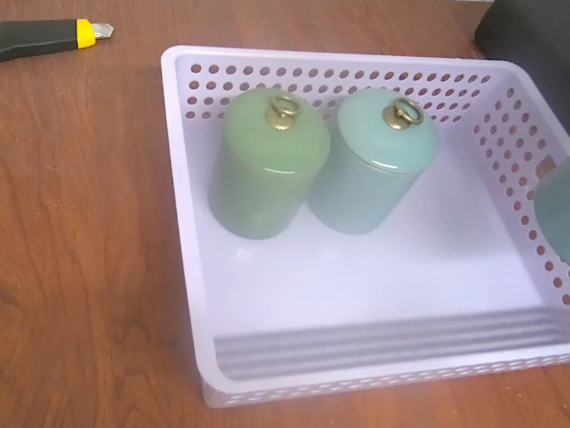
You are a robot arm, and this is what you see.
Could you work out the distance between the spot at pixel x=232, y=220 and the spot at pixel x=419, y=401?
A. 0.344 m B. 0.191 m
Answer:
B
What distance separates the spot at pixel x=334, y=329 from the camera?
A. 0.691 m B. 0.350 m C. 0.177 m
Answer:
B
What's nearer the camera in this picture, the spot at pixel x=400, y=403 or the spot at pixel x=461, y=112?
A. the spot at pixel x=400, y=403 B. the spot at pixel x=461, y=112
Answer:
A
Give me the depth of the spot at pixel x=400, y=247.
A. 0.410 m B. 0.238 m
Answer:
A
In this picture, how far from the camera is the spot at pixel x=232, y=220?
A. 0.359 m B. 0.576 m
Answer:
A
